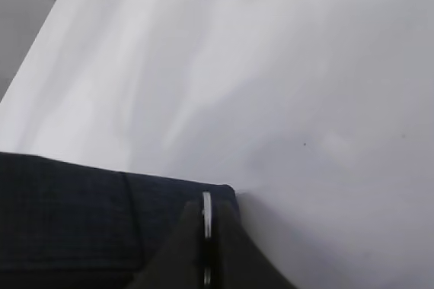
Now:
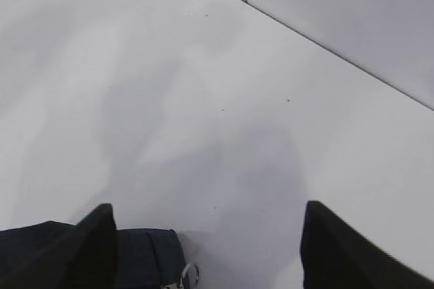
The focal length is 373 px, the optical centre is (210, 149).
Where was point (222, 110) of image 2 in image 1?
out of view
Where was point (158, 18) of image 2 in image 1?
out of view
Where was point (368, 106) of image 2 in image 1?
out of view
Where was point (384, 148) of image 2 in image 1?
out of view
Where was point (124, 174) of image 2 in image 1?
[160, 95]
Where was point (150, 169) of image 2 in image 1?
[190, 78]
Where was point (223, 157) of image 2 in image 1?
[298, 19]
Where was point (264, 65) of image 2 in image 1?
out of view
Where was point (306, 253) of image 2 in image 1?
on the gripper
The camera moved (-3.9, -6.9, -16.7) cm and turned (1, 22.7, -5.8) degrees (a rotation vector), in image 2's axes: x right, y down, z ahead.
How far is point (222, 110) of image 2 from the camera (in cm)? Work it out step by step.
Same point in image 1: out of view, so can't triangulate
Depth by eye ≈ 38.5 cm
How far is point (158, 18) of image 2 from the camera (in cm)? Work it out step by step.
Same point in image 1: out of view, so can't triangulate
Depth by eye ≈ 46.8 cm
